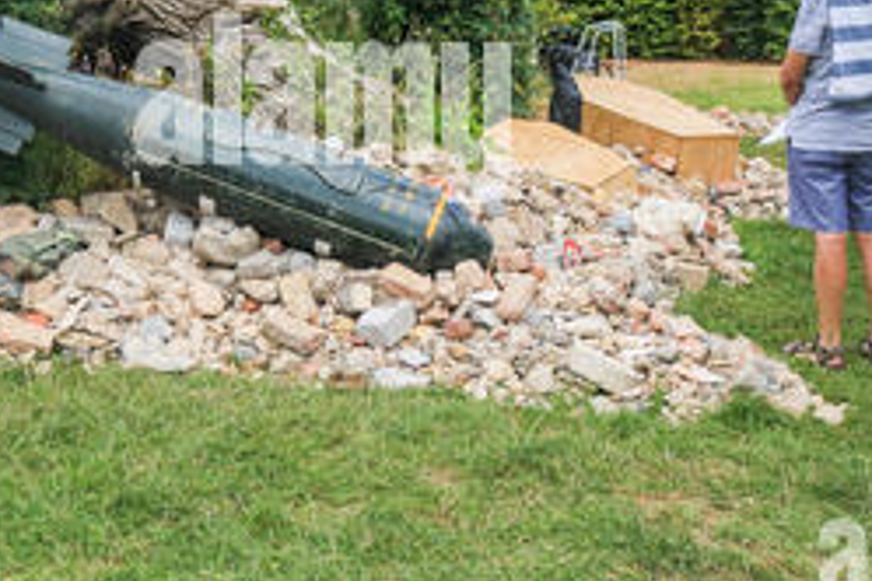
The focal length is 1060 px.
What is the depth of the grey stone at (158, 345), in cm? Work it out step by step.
Endpoints: (119, 346), (194, 347)
Physical size ~ 33.6 cm
Apparent size = sqrt((194 - 119)**2 + (347 - 346)**2) = 75 px
Depth = focal length * physical size / apparent size = 1060 * 33.6 / 75 = 474.9 cm
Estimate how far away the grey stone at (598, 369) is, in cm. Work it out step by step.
Endpoints: (567, 351), (636, 390)
Physical size ~ 33.5 cm
Apparent size = sqrt((636 - 567)**2 + (390 - 351)**2) = 79 px
Depth = focal length * physical size / apparent size = 1060 * 33.5 / 79 = 449.5 cm
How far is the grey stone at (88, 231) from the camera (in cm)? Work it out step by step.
Endpoints: (61, 227), (115, 233)
Physical size ~ 29.9 cm
Apparent size = sqrt((115 - 61)**2 + (233 - 227)**2) = 54 px
Depth = focal length * physical size / apparent size = 1060 * 29.9 / 54 = 586.9 cm
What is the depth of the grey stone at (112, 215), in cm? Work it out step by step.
Endpoints: (80, 198), (138, 227)
Physical size ~ 37.5 cm
Apparent size = sqrt((138 - 80)**2 + (227 - 198)**2) = 65 px
Depth = focal length * physical size / apparent size = 1060 * 37.5 / 65 = 611.5 cm
